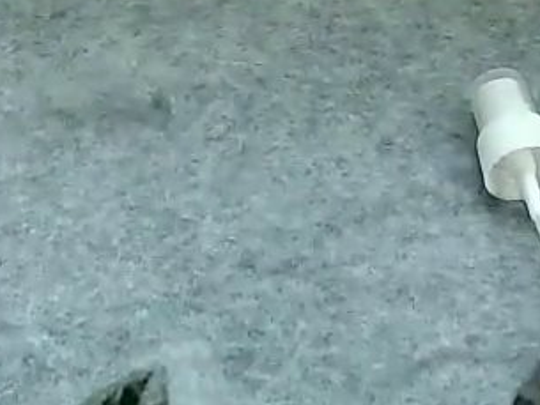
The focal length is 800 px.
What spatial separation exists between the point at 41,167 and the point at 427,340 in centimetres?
13.3

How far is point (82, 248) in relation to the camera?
0.239 meters

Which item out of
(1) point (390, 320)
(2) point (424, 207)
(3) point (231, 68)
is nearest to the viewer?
(1) point (390, 320)

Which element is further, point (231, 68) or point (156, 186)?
point (231, 68)

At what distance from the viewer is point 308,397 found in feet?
0.693

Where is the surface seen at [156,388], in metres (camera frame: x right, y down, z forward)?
(-0.018, 0.029, 0.123)

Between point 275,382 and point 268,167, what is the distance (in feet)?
0.252

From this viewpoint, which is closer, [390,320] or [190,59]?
[390,320]

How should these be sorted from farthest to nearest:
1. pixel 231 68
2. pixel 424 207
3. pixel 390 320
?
pixel 231 68, pixel 424 207, pixel 390 320

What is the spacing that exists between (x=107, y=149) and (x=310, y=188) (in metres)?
0.069

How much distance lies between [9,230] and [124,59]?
83 mm

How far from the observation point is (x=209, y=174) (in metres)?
0.259

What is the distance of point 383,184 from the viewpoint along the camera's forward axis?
0.257 m

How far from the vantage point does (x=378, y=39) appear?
300 millimetres

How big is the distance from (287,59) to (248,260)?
0.088m

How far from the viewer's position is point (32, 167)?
0.849 feet

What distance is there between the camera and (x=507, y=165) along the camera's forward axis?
0.245m

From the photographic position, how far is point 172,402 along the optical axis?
8.22 inches

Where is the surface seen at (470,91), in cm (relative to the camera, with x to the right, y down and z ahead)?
(6.8, -3.8, 28.4)

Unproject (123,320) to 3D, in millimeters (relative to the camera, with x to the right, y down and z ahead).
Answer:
(-42, 34, 224)

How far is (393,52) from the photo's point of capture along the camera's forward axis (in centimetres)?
29.6

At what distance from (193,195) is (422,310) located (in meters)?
0.078
